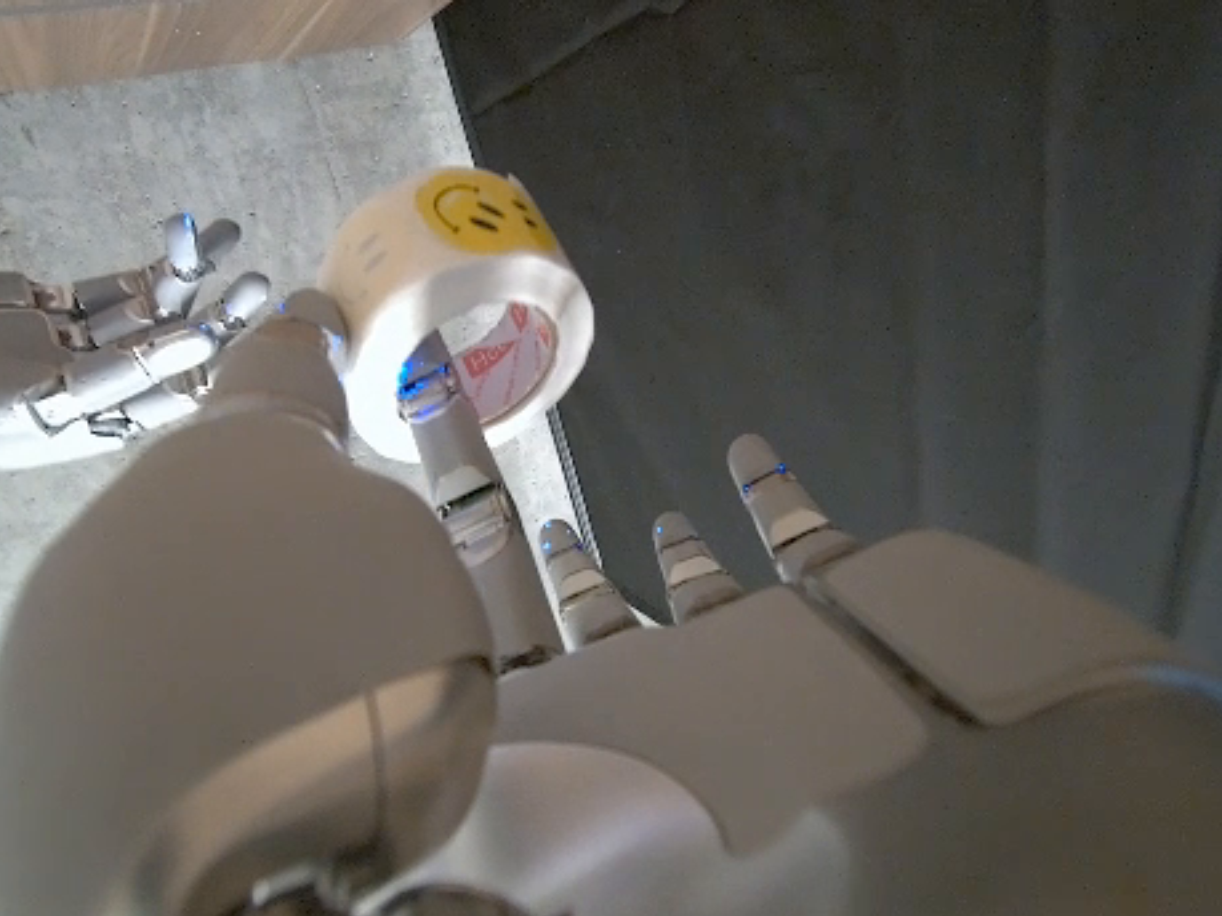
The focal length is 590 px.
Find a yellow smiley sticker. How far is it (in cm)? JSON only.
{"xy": [477, 209], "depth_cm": 13.3}
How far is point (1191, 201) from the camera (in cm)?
32.5
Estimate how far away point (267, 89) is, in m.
0.76
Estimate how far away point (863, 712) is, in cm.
5.9
